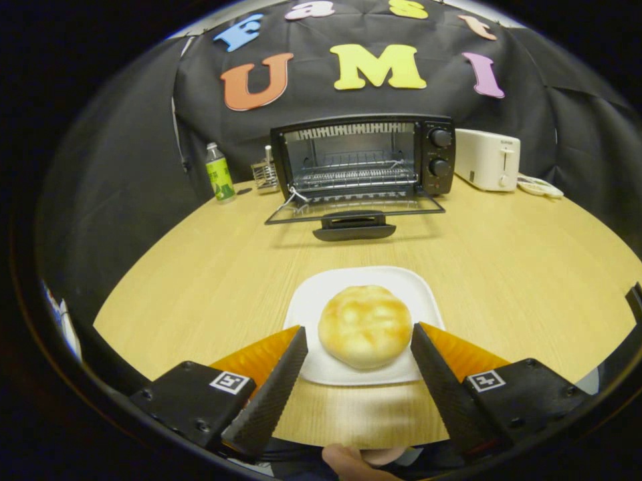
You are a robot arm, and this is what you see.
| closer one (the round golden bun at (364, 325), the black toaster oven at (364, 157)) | the round golden bun |
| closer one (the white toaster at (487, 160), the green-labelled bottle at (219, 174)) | the white toaster |
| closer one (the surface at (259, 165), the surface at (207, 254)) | the surface at (207, 254) |
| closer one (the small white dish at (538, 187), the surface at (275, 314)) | the surface at (275, 314) |
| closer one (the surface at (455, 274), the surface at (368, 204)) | the surface at (455, 274) |
